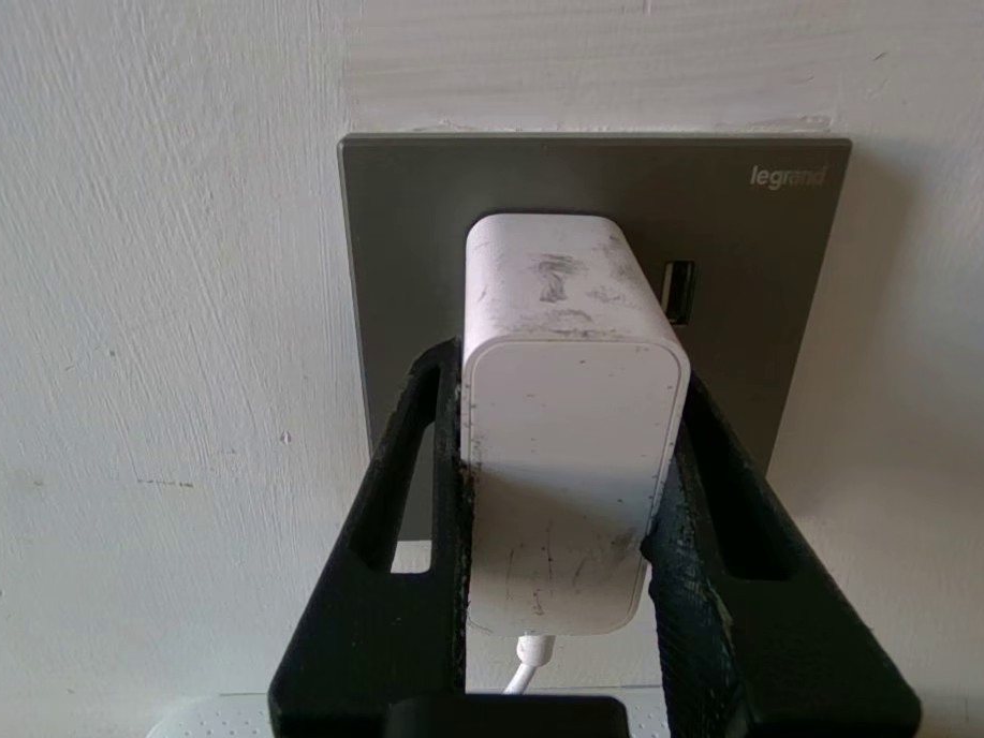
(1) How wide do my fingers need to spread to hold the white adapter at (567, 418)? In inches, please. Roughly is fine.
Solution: 1
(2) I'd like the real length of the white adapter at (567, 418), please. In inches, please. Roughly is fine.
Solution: 3
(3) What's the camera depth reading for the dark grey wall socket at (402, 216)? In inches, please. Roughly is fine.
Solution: 5
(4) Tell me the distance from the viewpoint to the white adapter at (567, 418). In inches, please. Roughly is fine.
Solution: 4
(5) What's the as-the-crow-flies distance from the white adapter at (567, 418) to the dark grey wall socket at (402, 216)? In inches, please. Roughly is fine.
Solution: 2
